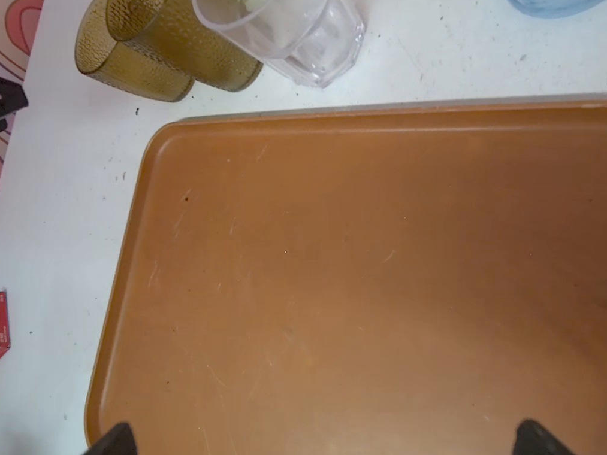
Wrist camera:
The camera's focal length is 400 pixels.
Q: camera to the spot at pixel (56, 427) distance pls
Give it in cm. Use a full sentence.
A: Relative to the camera, the spot at pixel (56, 427) sits at a depth of 39.8 centimetres.
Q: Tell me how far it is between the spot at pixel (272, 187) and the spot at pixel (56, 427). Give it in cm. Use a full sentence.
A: The real-world distance between the spot at pixel (272, 187) and the spot at pixel (56, 427) is approximately 31.3 centimetres.
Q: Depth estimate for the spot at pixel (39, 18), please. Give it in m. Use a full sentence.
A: From the lens, the spot at pixel (39, 18) is about 0.664 metres away.
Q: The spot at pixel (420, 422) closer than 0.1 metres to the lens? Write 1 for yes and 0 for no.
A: 0
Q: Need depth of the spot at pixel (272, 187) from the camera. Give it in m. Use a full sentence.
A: The distance between the lens and the spot at pixel (272, 187) is 0.293 metres.
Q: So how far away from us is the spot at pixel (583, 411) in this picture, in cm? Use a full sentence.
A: In camera coordinates, the spot at pixel (583, 411) has a depth of 17.3 centimetres.
